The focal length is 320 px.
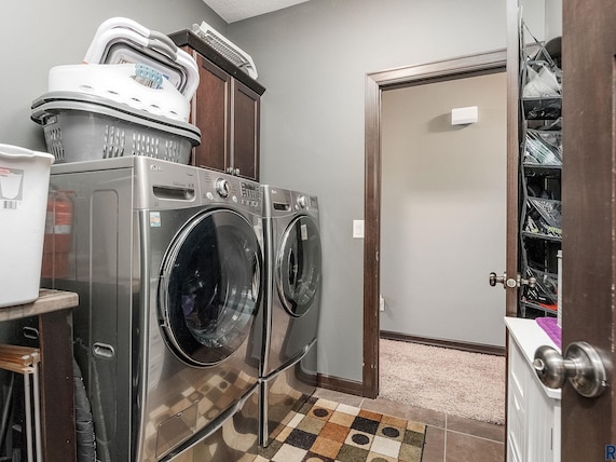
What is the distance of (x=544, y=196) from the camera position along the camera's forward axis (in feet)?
4.83

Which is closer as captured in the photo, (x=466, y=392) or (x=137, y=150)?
(x=137, y=150)

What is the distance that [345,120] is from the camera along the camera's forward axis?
2.27 metres

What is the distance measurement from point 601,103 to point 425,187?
282cm

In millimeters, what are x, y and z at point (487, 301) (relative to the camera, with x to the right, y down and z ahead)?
(1602, 632, 2902)

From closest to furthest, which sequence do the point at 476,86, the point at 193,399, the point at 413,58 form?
the point at 193,399, the point at 413,58, the point at 476,86

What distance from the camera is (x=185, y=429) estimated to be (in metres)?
1.18

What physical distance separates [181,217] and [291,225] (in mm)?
801

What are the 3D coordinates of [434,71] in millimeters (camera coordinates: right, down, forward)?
(790, -997, 2032)

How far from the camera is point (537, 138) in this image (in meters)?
1.39

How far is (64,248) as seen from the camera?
1182 millimetres

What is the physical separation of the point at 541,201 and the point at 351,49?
1597mm

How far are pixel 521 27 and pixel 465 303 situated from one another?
2277 millimetres

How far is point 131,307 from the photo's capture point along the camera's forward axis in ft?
3.36

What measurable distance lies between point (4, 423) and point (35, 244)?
80 centimetres

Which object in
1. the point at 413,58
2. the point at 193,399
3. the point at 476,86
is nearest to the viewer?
the point at 193,399

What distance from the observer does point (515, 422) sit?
45.1 inches

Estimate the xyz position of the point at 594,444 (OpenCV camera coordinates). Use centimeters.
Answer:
(39, 29, 44)

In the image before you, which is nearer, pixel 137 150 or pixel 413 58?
pixel 137 150

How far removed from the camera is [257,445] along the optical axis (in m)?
1.65

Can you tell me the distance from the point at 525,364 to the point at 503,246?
2.11m

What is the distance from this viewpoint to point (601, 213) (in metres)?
0.44
